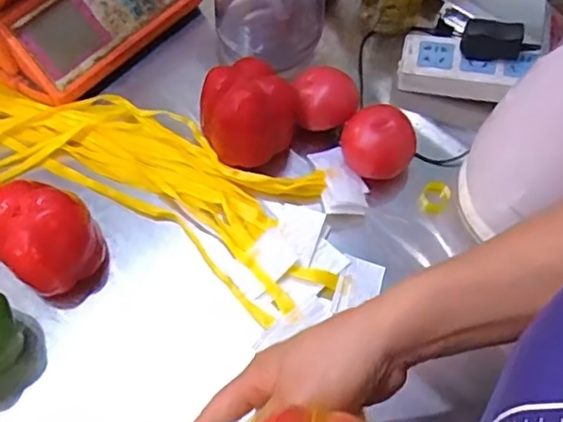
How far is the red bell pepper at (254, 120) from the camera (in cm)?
54.5
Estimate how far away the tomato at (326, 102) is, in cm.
56.8
